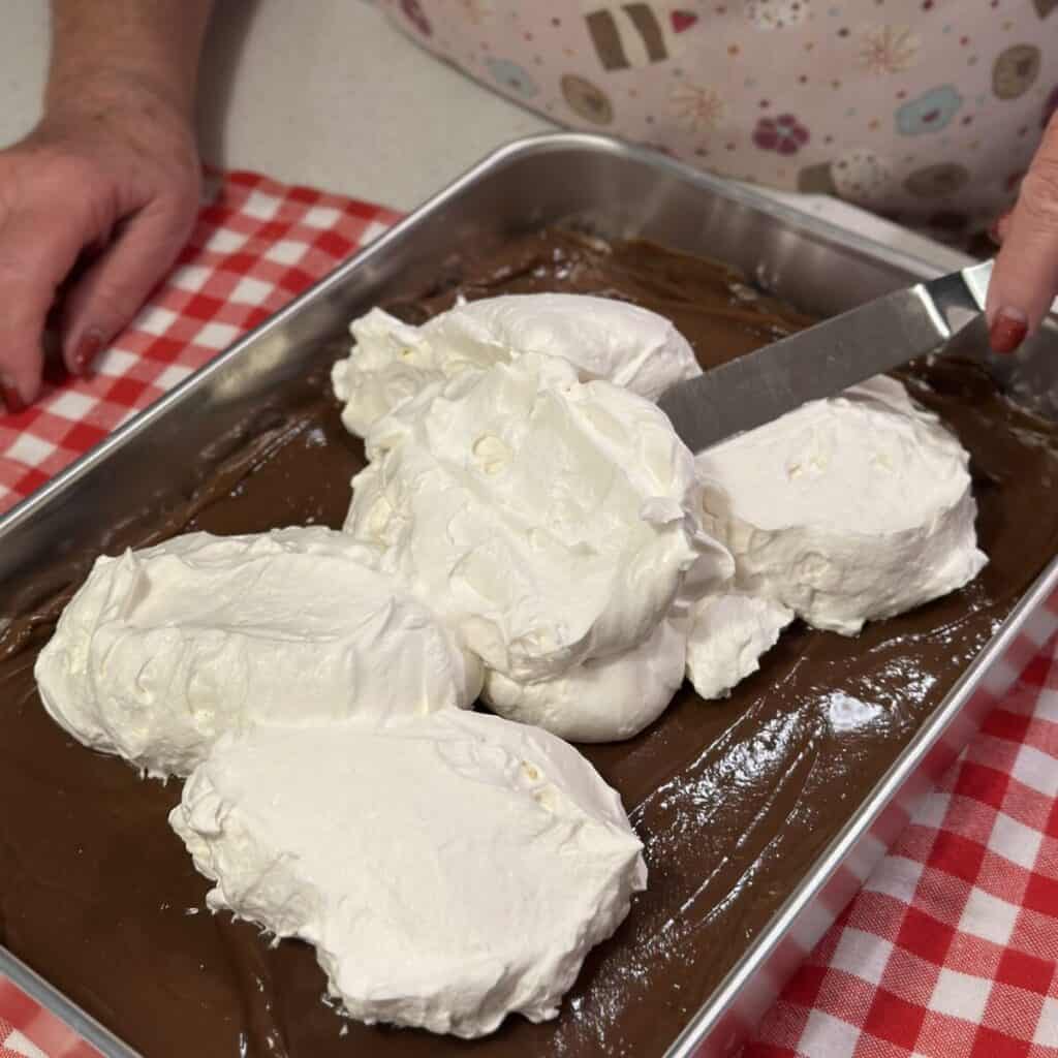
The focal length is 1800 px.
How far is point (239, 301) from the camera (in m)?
0.698
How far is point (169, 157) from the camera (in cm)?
70.4
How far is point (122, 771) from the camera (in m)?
0.531
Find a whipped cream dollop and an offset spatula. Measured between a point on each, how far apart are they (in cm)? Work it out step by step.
Whipped cream dollop: at (419, 863), depth ~ 47.0 cm
Offset spatula: at (830, 356), depth ~ 57.9 cm
Gap in the image plane ~ 19.0 cm
Depth gap = 57.9 - 47.0 = 10.9 cm
Distance = sqrt(gap in the image plane**2 + depth gap**2) = sqrt(19.0**2 + 10.9**2) = 21.9 cm
